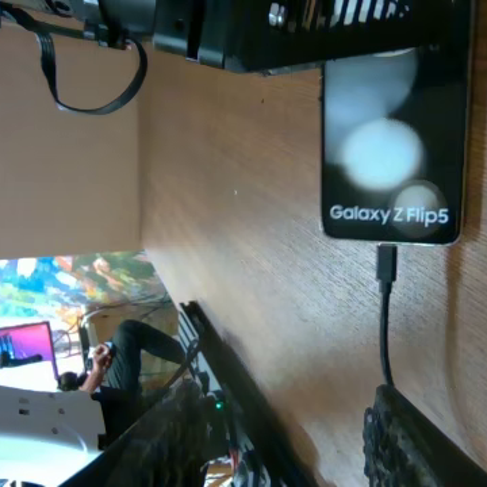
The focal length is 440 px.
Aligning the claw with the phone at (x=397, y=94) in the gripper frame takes 0.051 m to the right and 0.048 m up.
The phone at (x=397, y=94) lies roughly 0.166 m from the fingertips.
